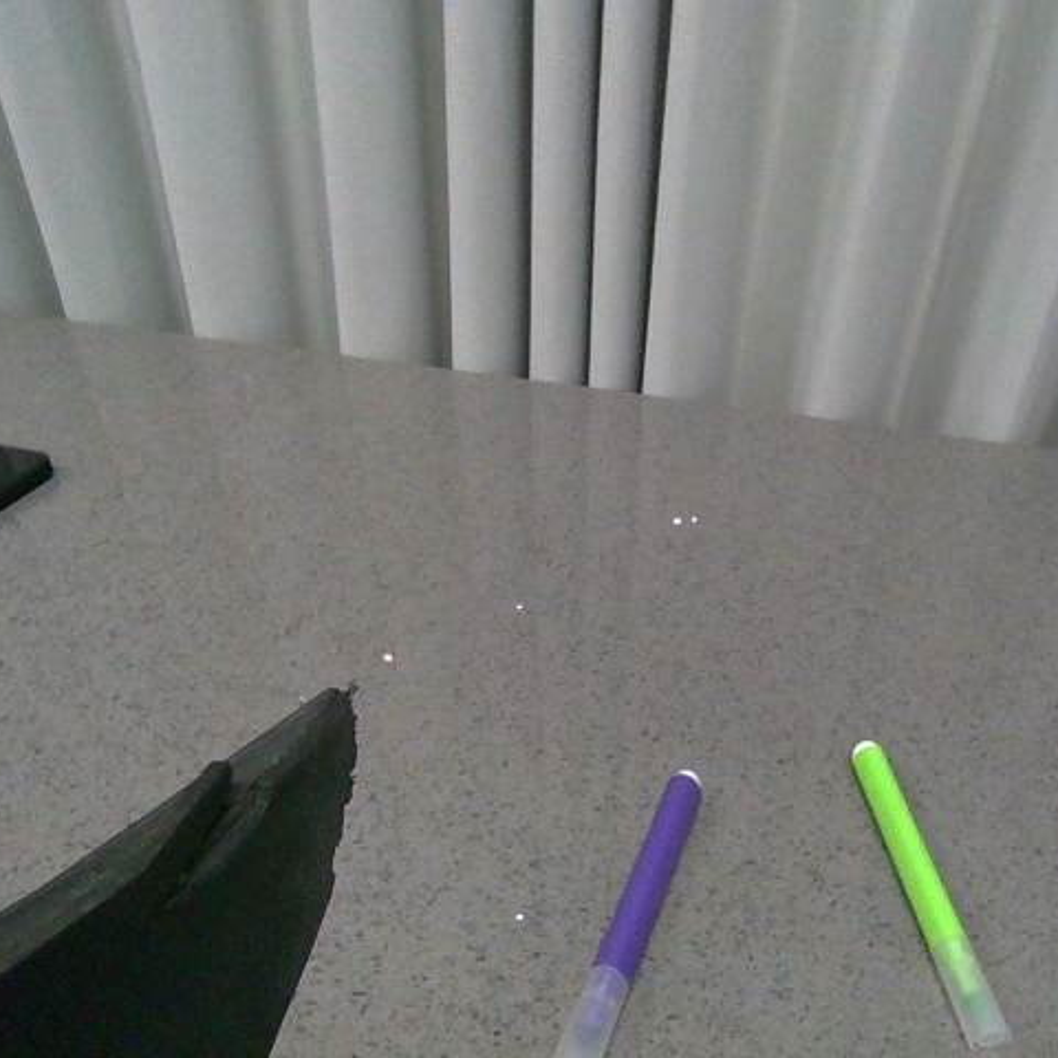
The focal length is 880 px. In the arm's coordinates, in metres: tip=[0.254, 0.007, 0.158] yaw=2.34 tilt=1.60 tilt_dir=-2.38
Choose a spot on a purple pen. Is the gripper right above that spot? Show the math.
Purple pen: at (640, 909)
Spot straight below the gripper: below the picture
Error right in the picture ~ 0.000 m
Error up in the picture ~ 0.139 m
Picture right, in the arm's axes = (cos(yaw), sin(yaw)) = (cos(2.34), sin(2.34)) = (-0.696, 0.718)
Picture up, in the arm's axes = (-sin(yaw), cos(yaw)) = (-0.718, -0.696)
Move = error right * picture right + error up * picture up = 0.000 * (-0.696, 0.718) + 0.139 * (-0.718, -0.696) = (-0.100, -0.097) m
Target = tip + move = (0.254, 0.007) + (-0.100, -0.097) = (0.154, -0.090) m
Distance to move = sqrt((-0.100)**2 + (-0.097)**2) = 0.139 m
Lined up (within 0.02 m)? 0.139 >= 0.02, so no
